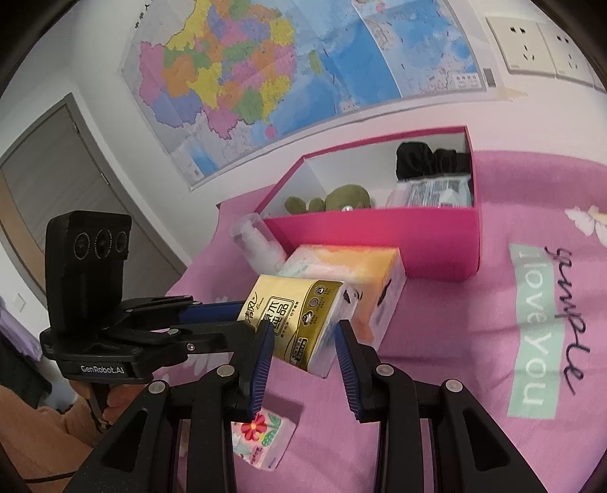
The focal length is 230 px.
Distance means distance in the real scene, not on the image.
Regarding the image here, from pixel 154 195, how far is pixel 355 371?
1.336m

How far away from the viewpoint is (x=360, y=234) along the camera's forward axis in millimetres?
219

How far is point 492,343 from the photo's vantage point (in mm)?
136

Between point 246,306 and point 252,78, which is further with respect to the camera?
point 252,78

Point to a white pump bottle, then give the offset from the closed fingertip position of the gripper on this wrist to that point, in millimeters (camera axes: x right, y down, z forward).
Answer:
[258, 243], offset (-53, -63, 129)

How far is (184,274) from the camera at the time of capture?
54.0cm

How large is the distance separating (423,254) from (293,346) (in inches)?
5.87

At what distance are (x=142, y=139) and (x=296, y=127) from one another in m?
0.772

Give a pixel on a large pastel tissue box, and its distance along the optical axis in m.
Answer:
(353, 273), 0.202 m

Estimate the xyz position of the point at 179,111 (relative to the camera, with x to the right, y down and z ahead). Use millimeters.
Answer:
(-357, -443, 485)

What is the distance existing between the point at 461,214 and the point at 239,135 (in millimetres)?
499

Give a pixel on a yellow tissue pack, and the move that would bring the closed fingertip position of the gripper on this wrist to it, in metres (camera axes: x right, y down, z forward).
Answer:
(300, 322), offset (-0.004, -0.007, -0.009)

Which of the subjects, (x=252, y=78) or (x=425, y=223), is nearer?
(x=425, y=223)

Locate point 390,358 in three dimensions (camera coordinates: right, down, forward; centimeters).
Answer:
(7.4, 7.9, 18.2)

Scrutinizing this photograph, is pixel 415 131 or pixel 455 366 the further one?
pixel 415 131

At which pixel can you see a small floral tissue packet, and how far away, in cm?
(262, 436), 15.2 cm

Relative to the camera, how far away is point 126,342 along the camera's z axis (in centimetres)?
10.2

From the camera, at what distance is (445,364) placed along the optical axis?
15.2cm

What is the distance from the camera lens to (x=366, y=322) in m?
0.169

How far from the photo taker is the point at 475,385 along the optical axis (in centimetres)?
12.6

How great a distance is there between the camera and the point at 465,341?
0.506 ft

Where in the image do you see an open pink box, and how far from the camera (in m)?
[379,235], 0.207 m

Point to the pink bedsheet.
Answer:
[531, 341]
